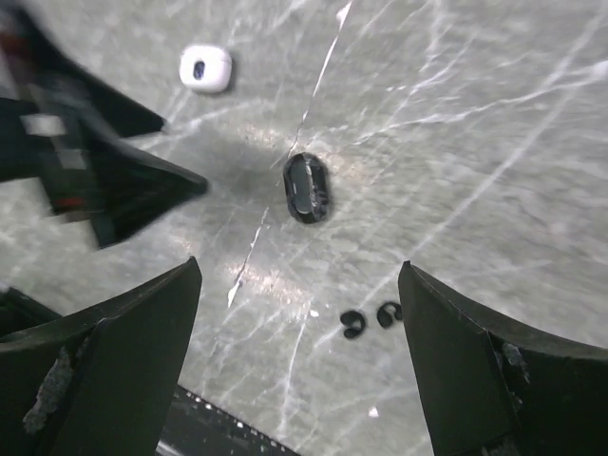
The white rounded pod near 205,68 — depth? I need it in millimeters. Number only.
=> 372
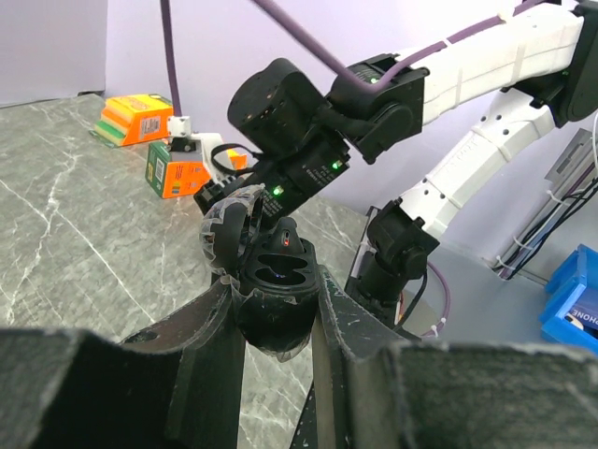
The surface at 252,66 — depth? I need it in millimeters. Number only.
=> 759
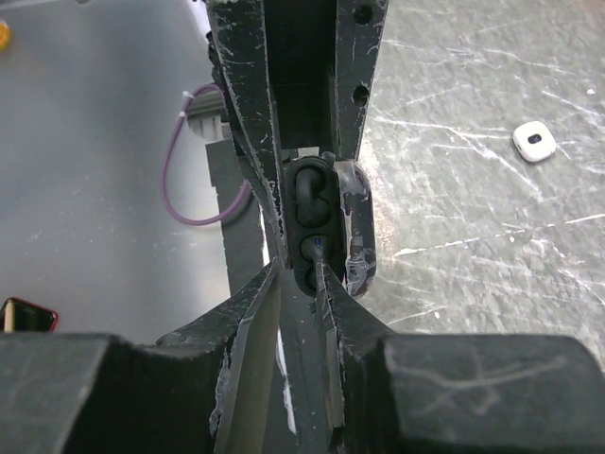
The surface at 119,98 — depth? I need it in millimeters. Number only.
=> 555
